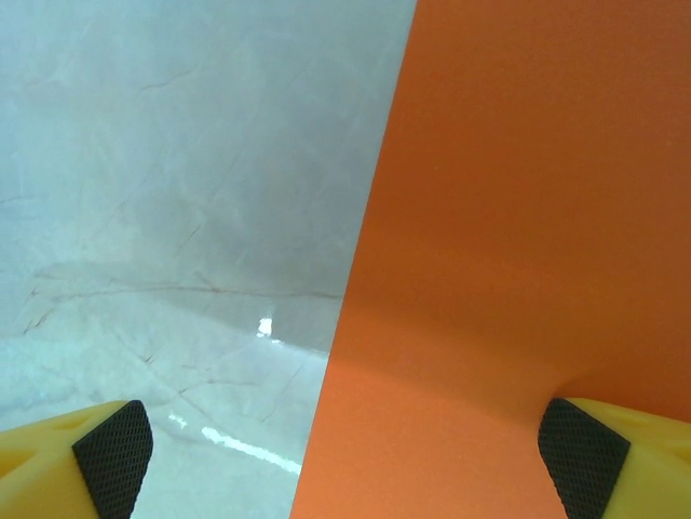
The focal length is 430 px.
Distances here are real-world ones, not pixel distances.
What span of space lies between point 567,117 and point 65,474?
10.4cm

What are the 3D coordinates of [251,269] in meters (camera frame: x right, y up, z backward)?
(-0.023, -0.002, -0.109)

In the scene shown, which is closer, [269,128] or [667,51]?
[667,51]

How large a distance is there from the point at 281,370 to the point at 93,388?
0.254 ft

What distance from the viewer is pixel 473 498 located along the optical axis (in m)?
0.103

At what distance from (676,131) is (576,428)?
56 millimetres

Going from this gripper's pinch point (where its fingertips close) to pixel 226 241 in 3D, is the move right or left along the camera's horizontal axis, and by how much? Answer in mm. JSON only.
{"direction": "left", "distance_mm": 31}

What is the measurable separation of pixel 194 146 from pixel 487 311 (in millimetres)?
80

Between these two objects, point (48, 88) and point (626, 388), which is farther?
point (48, 88)

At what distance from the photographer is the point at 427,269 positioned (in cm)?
9.2

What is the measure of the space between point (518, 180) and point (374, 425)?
0.068m

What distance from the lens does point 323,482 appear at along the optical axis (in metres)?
0.119

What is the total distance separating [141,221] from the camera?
0.118 m

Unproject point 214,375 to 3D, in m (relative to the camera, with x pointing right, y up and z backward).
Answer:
(-0.037, -0.033, -0.123)

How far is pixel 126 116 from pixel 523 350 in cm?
11.2

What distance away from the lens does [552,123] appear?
3.02 inches

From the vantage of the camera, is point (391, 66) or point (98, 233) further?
point (98, 233)

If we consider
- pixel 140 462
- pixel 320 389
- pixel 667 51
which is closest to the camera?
pixel 667 51

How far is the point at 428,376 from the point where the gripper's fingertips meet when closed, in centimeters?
2.1

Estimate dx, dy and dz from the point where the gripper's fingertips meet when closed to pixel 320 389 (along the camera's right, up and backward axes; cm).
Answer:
(-0.7, 0.1, -1.8)

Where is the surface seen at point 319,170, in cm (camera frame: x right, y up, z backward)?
(-0.5, 2.0, -9.5)

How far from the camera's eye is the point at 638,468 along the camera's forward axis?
0.064 meters

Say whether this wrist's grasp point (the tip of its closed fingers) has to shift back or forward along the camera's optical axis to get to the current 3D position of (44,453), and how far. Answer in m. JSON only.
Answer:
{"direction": "back", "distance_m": 0.026}

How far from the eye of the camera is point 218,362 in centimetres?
12.1

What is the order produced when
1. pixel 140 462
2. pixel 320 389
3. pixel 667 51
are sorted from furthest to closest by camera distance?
1. pixel 320 389
2. pixel 140 462
3. pixel 667 51

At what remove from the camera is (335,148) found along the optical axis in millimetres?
93

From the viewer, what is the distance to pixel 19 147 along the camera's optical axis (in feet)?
0.419
